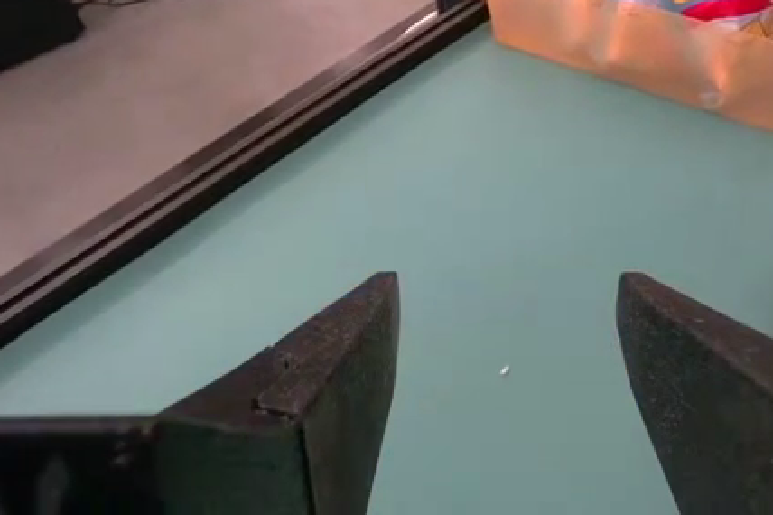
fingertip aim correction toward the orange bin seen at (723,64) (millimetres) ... right 156 and up 8
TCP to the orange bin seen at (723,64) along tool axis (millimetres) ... 274
